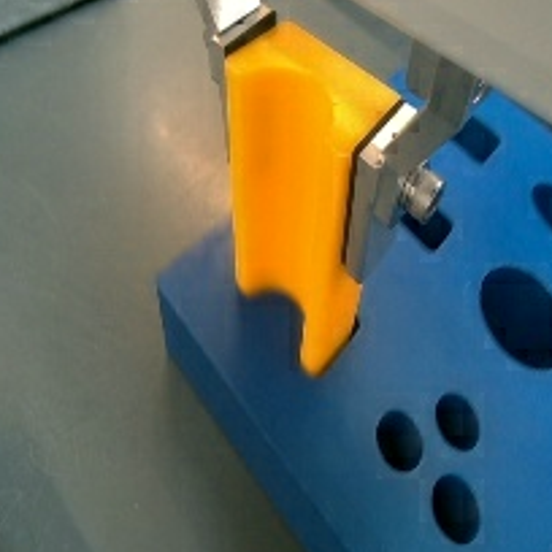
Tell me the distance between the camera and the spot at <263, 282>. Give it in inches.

Approximately 7.4 inches.

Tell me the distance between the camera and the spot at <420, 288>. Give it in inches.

Approximately 8.1 inches.

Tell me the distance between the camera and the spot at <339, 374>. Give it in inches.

Approximately 7.1 inches.

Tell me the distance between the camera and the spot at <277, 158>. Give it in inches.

Approximately 5.7 inches.

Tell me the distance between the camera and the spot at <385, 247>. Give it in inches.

Approximately 5.2 inches.

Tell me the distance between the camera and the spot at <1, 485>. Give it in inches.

Approximately 7.7 inches.

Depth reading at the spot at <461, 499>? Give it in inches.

Looks like 6.7 inches.

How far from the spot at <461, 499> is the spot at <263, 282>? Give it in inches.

I'd say 4.2 inches.

